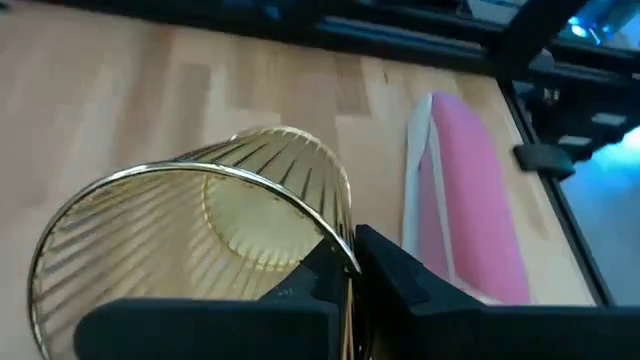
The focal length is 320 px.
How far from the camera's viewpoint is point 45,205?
17.6cm

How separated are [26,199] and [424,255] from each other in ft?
0.756

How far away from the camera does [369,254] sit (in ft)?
0.267

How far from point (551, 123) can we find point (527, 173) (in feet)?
0.663

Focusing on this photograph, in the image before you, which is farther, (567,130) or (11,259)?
(567,130)

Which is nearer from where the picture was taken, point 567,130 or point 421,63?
point 421,63

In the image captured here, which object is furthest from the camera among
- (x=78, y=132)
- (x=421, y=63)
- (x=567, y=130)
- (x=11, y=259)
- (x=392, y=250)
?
(x=567, y=130)

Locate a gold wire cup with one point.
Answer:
[215,225]

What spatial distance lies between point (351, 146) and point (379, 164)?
2.5cm

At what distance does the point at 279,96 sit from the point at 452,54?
17.7cm

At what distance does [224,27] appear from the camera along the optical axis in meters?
0.268

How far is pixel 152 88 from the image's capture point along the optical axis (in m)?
0.228

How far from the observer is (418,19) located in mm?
307

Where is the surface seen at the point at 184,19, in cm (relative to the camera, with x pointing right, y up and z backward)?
(-11.2, 13.3, -26.1)

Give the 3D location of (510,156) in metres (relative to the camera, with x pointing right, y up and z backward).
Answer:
(0.161, 0.023, -0.276)

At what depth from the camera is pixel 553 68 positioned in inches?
13.34

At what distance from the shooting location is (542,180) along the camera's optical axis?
0.273m

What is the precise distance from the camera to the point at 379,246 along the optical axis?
8.4 centimetres
